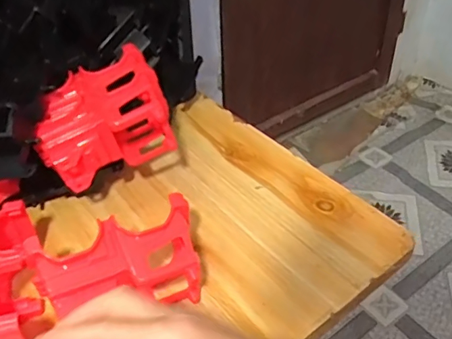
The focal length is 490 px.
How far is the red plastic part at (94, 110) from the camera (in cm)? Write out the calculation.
Edges: (35, 149), (162, 92)
Actual size: about 16.0 cm
Size in pixels = sqrt((162 - 35)^2 + (149 - 92)^2) = 139 px
Distance = focal length * actual size / size in pixels = 490 * 16.0 / 139 = 56.4 cm
